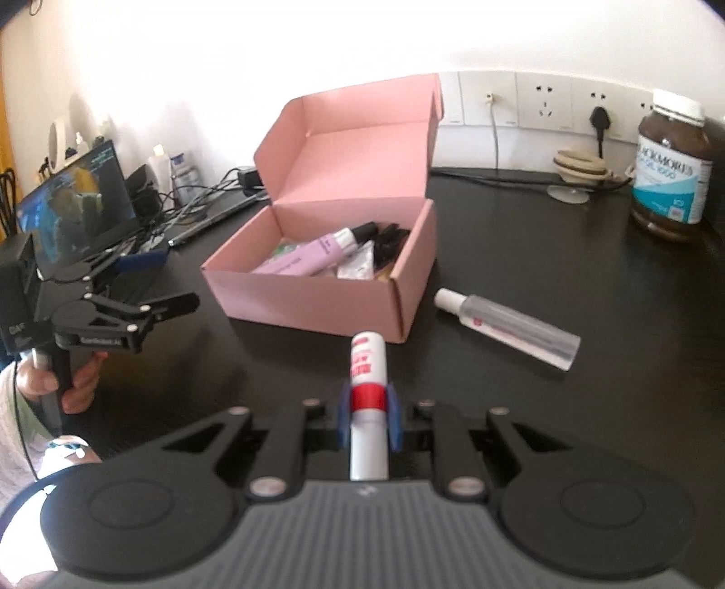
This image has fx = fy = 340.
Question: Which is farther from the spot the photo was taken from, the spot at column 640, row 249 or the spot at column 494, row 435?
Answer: spot at column 640, row 249

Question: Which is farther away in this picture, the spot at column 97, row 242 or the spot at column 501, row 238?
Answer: spot at column 97, row 242

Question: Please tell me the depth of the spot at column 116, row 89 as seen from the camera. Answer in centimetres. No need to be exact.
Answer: 61

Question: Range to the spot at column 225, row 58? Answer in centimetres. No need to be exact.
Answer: 49

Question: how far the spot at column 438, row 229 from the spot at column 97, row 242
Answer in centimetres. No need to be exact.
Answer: 77

